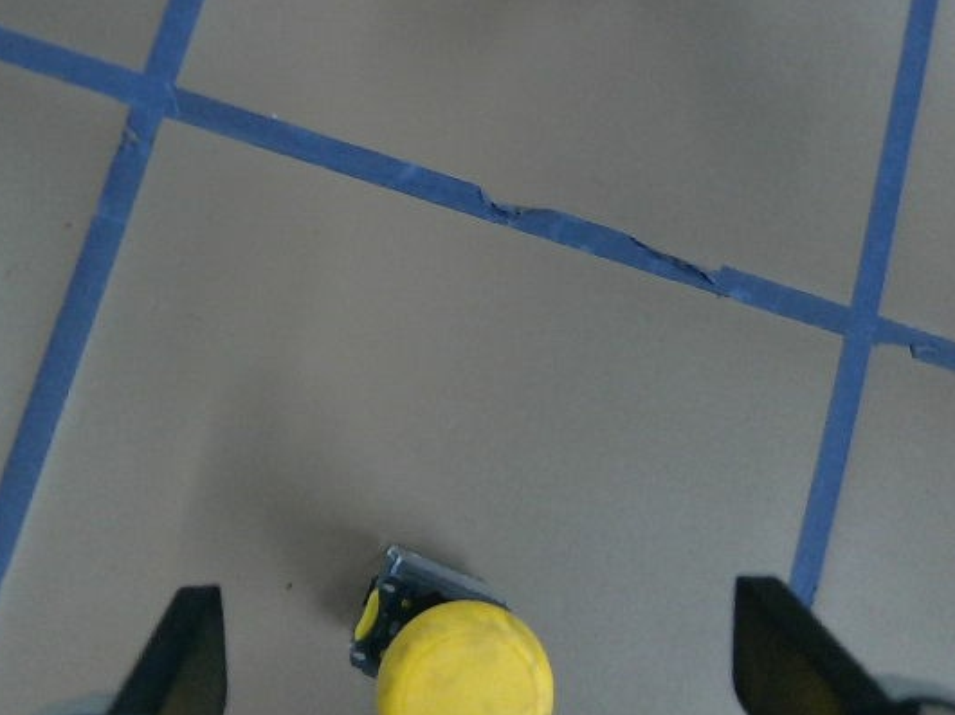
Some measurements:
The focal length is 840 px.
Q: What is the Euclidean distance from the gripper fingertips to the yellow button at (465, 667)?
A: 1.3 in away.
